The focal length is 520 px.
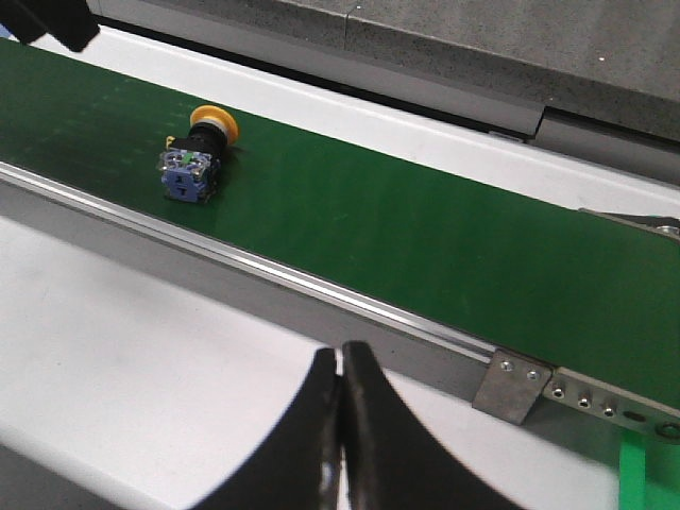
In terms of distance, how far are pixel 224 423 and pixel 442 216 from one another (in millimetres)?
202

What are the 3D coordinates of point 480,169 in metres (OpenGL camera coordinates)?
(0.132, 0.072, -0.503)

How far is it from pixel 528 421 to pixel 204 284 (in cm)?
25.1

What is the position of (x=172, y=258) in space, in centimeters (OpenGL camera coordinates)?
(-13.4, -1.1, -40.7)

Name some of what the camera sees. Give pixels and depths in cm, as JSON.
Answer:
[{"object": "bracket", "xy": [513, 389], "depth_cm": 31.9}]

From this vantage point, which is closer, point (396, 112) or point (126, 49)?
point (396, 112)

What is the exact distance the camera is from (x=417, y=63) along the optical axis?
1.602 feet

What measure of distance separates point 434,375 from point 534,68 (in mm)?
280

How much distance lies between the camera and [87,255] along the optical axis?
42.8 centimetres

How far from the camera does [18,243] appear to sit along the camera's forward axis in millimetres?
435

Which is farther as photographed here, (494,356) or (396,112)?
(396,112)

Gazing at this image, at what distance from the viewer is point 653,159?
48.1 cm

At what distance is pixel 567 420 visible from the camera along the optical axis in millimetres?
342

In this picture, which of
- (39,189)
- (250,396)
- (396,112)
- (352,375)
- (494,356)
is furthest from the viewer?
(396,112)

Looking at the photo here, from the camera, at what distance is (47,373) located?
0.357 meters

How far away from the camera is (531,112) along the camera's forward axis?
1.599 feet

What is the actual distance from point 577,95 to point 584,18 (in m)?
0.119

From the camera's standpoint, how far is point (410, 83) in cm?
52.0
